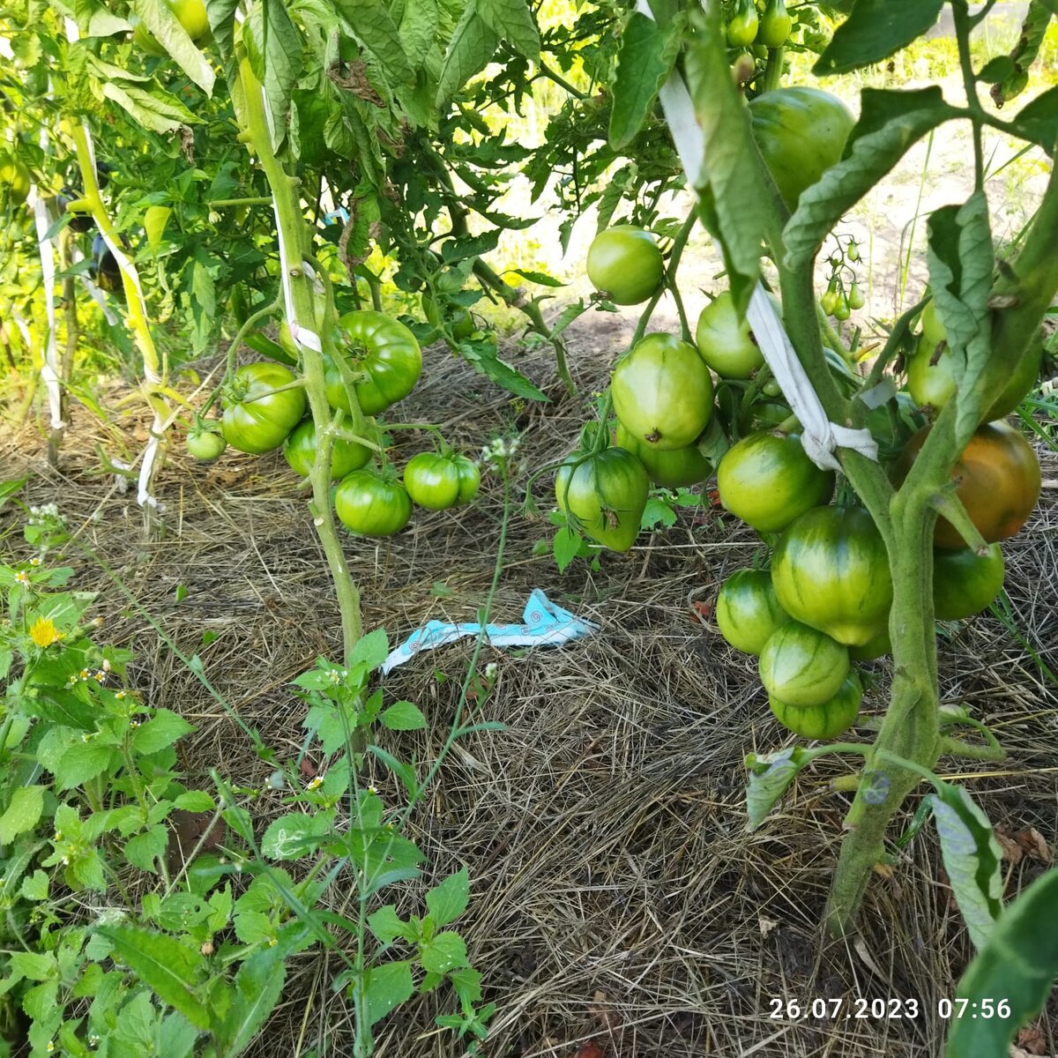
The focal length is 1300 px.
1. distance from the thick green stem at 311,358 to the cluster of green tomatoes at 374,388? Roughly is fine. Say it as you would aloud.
Eleven centimetres.
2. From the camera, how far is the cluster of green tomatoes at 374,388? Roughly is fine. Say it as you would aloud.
One hundred ten centimetres.
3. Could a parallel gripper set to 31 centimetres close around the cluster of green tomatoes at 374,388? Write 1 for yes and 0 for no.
1
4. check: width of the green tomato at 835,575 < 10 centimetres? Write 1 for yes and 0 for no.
1
